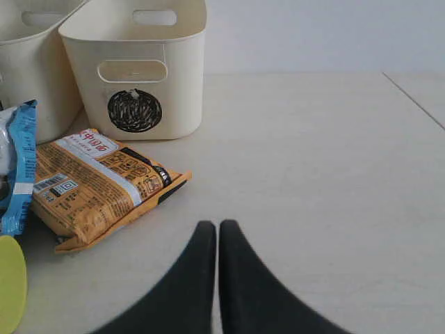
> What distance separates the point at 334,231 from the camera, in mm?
351 mm
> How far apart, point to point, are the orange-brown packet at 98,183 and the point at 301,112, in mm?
346 mm
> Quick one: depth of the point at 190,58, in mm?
421 mm
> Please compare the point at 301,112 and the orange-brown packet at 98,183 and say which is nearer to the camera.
the orange-brown packet at 98,183
